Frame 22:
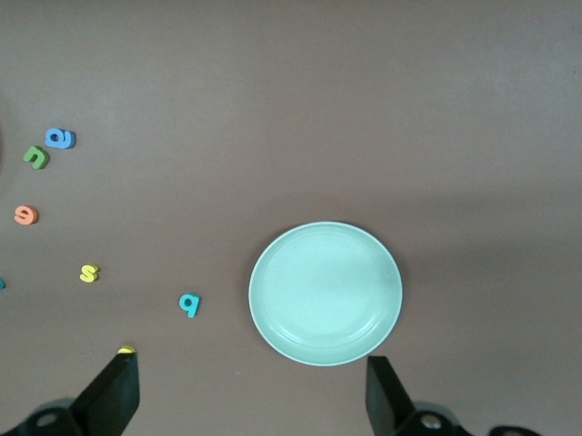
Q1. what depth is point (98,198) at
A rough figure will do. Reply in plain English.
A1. I'd estimate 51cm.

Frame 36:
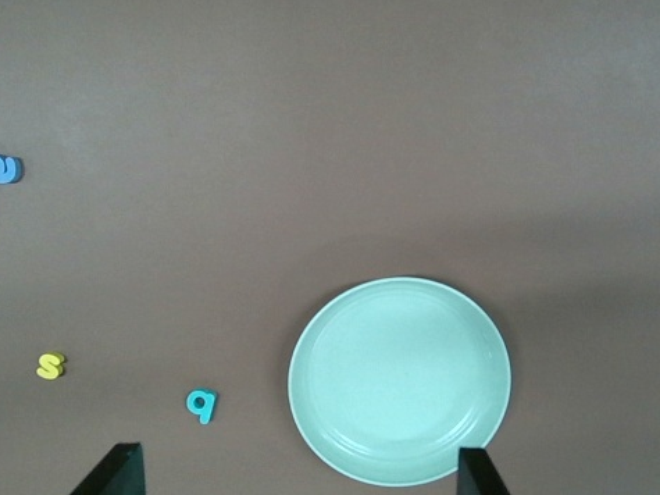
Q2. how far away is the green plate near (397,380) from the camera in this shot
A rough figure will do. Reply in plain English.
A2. I'd say 49cm.

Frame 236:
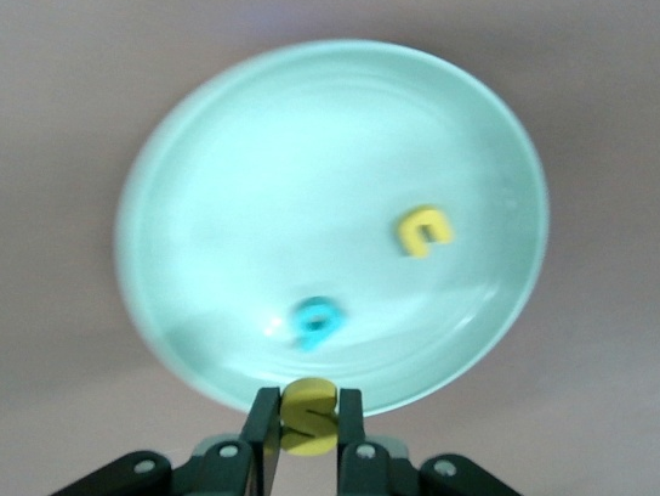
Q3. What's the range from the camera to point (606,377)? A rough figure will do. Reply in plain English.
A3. 32cm from the camera.

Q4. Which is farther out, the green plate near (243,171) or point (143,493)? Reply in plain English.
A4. Farther: the green plate near (243,171)

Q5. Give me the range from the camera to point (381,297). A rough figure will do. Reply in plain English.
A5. About 26cm from the camera.

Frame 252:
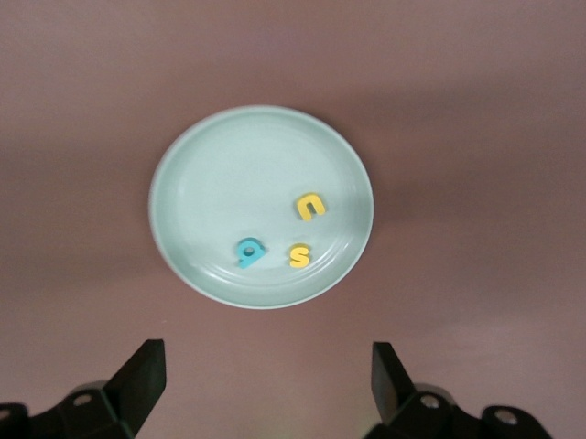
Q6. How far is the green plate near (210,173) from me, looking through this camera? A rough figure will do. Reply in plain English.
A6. Somewhere near 32cm.

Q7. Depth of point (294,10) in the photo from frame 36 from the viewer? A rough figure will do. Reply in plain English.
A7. Its depth is about 45cm.

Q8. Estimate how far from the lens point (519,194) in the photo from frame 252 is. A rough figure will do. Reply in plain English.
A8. Point (519,194) in the photo from frame 252 sits about 35cm away.

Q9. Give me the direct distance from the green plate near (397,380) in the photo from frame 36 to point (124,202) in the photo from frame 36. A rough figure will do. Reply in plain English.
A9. Close to 29cm.

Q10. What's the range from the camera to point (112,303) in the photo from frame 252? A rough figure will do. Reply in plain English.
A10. Maybe 37cm.

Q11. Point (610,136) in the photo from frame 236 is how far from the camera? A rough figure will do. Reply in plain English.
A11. Somewhere near 24cm.

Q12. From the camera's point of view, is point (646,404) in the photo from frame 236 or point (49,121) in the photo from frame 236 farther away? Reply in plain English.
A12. Point (646,404) in the photo from frame 236 is further.

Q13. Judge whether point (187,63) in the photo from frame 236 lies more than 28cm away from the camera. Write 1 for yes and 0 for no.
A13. 0

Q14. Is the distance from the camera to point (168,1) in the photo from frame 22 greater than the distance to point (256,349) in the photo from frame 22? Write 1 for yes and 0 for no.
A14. 0

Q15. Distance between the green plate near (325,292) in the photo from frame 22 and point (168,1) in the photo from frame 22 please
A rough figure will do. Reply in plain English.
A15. Somewhere around 41cm.

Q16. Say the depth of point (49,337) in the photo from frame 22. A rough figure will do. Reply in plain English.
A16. It's roughly 55cm from the lens.

